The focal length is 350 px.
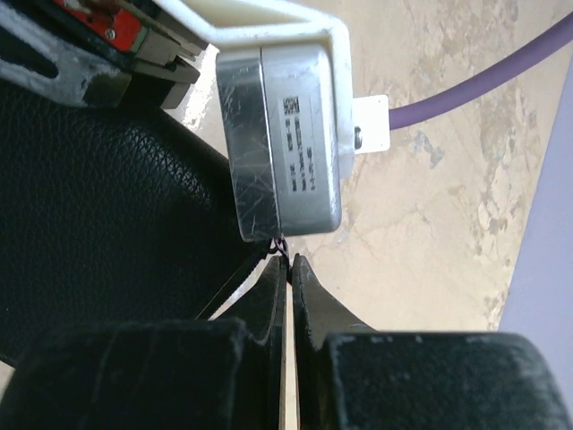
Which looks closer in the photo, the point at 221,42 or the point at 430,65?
the point at 221,42

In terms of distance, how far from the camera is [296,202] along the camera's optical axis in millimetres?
84

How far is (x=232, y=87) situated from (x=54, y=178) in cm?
7.1

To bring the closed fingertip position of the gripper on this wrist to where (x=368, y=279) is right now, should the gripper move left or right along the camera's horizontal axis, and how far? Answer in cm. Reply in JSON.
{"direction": "right", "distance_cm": 9.1}

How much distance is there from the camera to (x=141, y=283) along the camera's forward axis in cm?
11.8

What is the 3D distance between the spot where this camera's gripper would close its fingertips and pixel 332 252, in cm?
24.7

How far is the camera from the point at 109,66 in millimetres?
79

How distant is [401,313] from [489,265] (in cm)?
18.7

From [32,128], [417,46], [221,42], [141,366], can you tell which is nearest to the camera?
[141,366]

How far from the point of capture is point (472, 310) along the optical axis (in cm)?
52.8

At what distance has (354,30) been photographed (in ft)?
1.23

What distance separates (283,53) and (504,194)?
1.861 feet

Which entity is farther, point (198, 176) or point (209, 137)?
point (209, 137)

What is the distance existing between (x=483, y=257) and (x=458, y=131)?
19.5 centimetres

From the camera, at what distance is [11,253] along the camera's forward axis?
11.1cm

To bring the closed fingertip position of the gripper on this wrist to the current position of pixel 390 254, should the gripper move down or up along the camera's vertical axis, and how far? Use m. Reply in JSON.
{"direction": "down", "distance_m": 0.024}

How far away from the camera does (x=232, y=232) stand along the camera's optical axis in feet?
0.39

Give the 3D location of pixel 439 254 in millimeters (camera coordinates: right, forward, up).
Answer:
(198, 478, -47)

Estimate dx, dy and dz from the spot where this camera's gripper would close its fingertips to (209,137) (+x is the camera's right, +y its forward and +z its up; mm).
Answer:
(-74, 166, 92)

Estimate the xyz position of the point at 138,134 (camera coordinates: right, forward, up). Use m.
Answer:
(-0.048, 0.108, 0.027)

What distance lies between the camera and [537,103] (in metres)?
0.55

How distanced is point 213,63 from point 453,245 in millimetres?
387

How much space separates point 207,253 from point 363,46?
0.35 metres

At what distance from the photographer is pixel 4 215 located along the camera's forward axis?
10.7 centimetres

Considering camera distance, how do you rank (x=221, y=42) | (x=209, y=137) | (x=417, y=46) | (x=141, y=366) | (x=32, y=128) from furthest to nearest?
(x=417, y=46), (x=209, y=137), (x=32, y=128), (x=221, y=42), (x=141, y=366)

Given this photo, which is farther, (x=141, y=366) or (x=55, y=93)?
(x=55, y=93)

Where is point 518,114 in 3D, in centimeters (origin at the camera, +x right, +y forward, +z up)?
(34.3, 53.1, 16.2)
